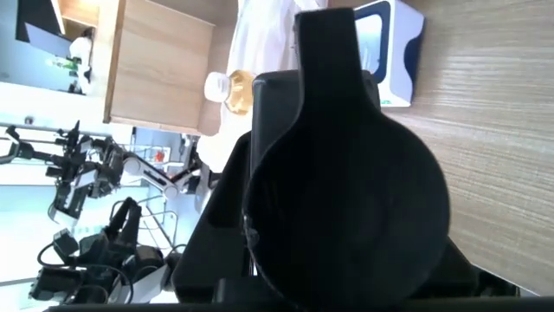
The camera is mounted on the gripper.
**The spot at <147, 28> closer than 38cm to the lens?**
no

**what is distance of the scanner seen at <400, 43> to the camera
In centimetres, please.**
about 30.1cm

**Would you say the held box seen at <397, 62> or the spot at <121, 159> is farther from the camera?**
the spot at <121, 159>

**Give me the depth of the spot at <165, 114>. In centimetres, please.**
about 84.4cm

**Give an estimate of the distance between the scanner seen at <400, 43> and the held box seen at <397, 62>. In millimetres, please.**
about 21mm

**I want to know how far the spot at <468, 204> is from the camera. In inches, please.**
about 10.8in

